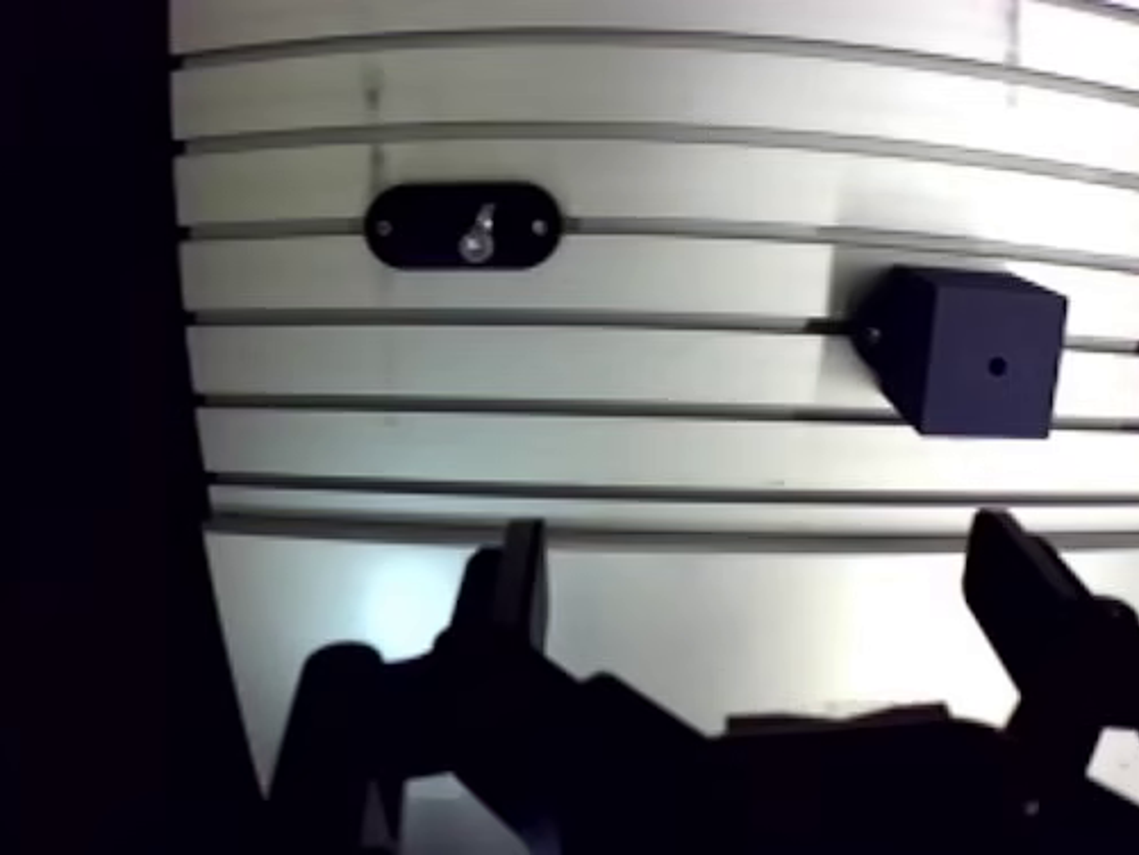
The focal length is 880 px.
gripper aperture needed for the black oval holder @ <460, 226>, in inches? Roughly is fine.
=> roughly 2 in
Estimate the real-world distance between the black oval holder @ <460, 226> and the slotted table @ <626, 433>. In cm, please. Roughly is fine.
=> It comes to 15 cm.
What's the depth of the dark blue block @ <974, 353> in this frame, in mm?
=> 395 mm, roughly.
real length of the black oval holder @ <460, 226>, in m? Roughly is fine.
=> Somewhere around 0.11 m.
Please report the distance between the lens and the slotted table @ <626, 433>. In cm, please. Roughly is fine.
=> 49 cm.
